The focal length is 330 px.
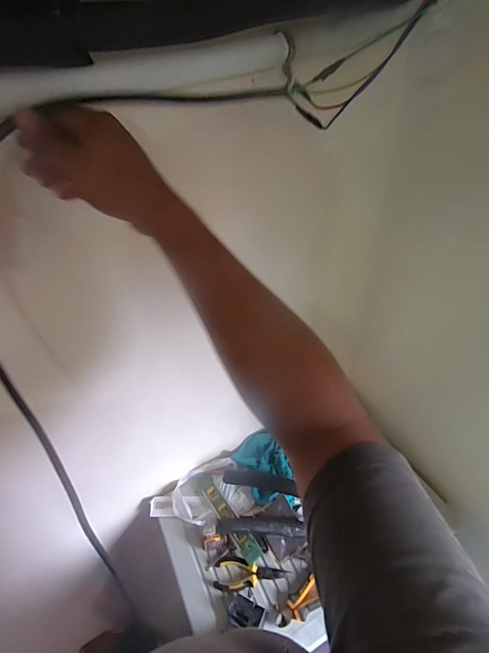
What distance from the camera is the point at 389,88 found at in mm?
533

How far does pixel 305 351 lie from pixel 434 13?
51.5 cm

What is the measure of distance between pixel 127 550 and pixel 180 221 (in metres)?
1.630

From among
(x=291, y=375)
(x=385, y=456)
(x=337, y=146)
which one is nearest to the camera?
(x=385, y=456)

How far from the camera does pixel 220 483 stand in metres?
0.841

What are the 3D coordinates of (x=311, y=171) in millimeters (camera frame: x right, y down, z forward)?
(127, -293, 631)

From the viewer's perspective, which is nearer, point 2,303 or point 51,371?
point 2,303

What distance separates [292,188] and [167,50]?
35.0cm

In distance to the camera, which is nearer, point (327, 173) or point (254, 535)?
point (327, 173)

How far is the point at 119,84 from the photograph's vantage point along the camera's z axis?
1.098 ft

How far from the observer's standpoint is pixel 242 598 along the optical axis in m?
0.663

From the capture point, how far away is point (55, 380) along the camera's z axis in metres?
0.524

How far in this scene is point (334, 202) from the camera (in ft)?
2.148

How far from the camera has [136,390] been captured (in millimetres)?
682

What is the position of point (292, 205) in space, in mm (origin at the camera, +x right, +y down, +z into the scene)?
(95, -240, 665)

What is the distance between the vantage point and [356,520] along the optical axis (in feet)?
0.751

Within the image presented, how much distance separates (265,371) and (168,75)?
0.333 m

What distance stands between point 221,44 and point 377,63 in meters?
0.239

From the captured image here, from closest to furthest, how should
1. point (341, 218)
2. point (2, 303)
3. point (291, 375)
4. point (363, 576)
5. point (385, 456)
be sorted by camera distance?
1. point (363, 576)
2. point (385, 456)
3. point (291, 375)
4. point (2, 303)
5. point (341, 218)

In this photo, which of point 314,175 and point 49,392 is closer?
point 49,392

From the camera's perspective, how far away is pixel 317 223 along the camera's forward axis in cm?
67.8

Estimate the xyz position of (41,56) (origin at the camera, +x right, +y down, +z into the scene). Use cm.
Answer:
(-17.9, -23.8, 29.4)

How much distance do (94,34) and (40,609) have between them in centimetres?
123.8
